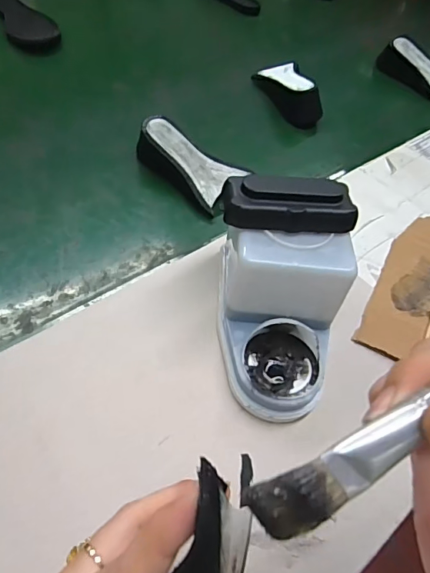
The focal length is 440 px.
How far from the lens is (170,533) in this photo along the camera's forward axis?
0.441 ft

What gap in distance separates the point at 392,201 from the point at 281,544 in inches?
17.15

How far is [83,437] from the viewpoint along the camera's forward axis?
33.8cm

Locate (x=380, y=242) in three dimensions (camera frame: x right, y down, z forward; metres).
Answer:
(0.193, -0.051, 0.525)

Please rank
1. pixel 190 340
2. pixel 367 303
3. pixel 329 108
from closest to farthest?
pixel 190 340 → pixel 367 303 → pixel 329 108

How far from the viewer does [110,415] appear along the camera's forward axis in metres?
0.352

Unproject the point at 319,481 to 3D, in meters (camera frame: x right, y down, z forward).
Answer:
(0.029, 0.055, 0.123)

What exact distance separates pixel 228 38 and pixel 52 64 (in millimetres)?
341

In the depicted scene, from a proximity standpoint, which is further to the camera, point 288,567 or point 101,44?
point 101,44

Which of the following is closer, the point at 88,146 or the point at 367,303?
the point at 367,303

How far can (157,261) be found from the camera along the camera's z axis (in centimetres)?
48.8

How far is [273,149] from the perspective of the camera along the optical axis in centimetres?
66.1

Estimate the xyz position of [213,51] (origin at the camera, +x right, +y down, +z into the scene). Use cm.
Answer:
(-0.4, -43.8, 83.7)

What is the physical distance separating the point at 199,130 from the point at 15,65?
0.327m

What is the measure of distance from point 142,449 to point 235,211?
0.656ft

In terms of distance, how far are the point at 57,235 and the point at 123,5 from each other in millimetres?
654

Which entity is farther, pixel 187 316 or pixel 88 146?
pixel 88 146

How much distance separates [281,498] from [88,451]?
0.809 ft

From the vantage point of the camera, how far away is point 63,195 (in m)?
0.534

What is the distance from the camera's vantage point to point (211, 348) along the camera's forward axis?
0.404 metres

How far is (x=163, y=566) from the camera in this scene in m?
0.135

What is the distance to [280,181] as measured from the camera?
0.373 m

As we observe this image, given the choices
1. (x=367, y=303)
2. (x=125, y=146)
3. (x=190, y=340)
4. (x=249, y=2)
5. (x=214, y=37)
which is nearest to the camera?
(x=190, y=340)
